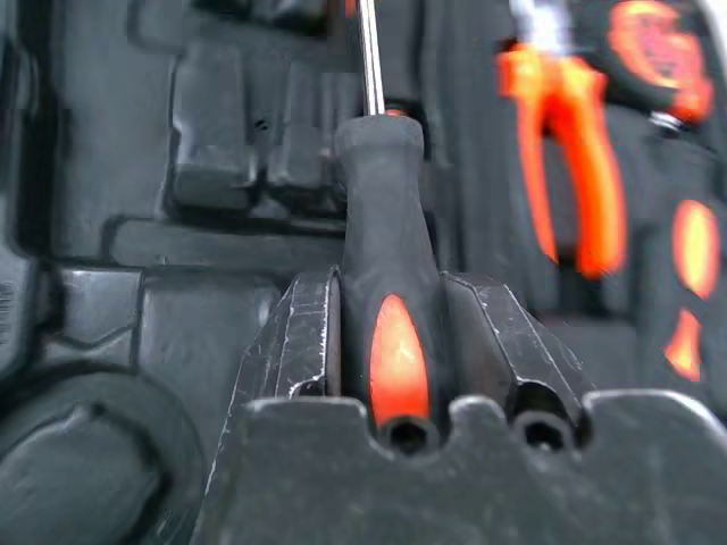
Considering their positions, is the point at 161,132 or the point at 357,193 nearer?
the point at 357,193

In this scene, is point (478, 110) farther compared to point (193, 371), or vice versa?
point (478, 110)

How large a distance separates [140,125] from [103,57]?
0.91 inches

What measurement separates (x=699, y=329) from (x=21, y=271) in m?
0.226

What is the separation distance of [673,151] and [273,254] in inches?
7.21

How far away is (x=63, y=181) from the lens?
116 millimetres

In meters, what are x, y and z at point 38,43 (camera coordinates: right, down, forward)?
(-0.086, -0.061, 0.119)

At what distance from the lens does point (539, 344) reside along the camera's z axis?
6.7cm

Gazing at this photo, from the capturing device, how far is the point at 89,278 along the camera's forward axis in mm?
112

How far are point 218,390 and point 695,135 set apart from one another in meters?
0.230

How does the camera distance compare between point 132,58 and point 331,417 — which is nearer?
point 331,417

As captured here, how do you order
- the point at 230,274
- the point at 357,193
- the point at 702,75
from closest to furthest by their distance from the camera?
the point at 357,193, the point at 230,274, the point at 702,75

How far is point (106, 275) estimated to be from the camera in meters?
0.114

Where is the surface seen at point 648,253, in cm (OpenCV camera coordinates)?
(11.3, -0.6, 17.5)

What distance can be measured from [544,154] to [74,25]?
0.541 ft

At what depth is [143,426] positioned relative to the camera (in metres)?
0.110

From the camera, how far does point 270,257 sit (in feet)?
0.429

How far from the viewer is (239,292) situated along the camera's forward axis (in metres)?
0.121

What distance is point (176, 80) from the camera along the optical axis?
0.420 feet

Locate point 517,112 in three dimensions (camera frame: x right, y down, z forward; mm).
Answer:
(59, -59, 168)

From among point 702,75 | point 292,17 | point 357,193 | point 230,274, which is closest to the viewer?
point 357,193

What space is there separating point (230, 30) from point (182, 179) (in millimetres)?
59

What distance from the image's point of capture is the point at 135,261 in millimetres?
119
